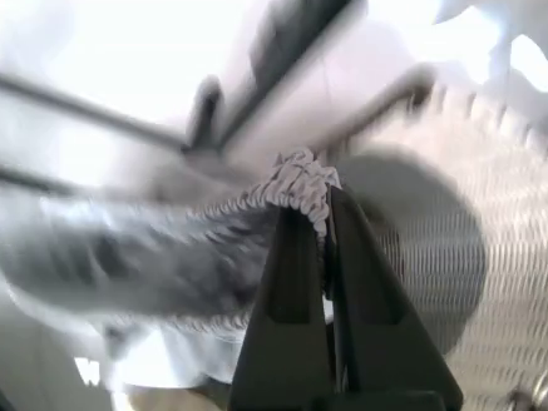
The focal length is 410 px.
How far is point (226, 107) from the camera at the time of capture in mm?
785

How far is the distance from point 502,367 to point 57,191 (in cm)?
68.7

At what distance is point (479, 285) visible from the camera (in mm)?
572

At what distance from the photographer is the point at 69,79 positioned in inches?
27.22

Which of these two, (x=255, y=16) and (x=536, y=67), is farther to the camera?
(x=536, y=67)

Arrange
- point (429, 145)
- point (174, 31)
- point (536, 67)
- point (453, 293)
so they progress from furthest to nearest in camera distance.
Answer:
1. point (536, 67)
2. point (174, 31)
3. point (453, 293)
4. point (429, 145)

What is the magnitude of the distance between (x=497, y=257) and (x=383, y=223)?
0.621 ft

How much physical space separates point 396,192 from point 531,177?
17.4 centimetres

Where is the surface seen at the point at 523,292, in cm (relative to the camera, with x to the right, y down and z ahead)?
(32.2, 11.2, 51.1)

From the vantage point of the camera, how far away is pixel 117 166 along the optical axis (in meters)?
0.696

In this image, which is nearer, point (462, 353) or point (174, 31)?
point (462, 353)

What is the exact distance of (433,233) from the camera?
0.625m

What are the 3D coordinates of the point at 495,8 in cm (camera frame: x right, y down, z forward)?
(49.8, -44.3, 89.5)

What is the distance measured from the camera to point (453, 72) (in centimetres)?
100.9

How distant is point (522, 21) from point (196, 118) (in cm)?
77.3

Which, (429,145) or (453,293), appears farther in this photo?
(453,293)

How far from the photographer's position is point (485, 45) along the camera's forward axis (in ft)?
3.274

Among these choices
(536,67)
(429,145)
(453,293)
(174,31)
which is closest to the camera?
(429,145)

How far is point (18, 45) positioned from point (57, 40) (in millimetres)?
59

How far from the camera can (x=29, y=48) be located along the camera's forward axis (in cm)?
67.9

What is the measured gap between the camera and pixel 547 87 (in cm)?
109.5

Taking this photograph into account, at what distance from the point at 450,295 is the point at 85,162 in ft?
2.037

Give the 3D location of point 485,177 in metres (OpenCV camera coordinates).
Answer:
(0.255, -0.034, 0.481)
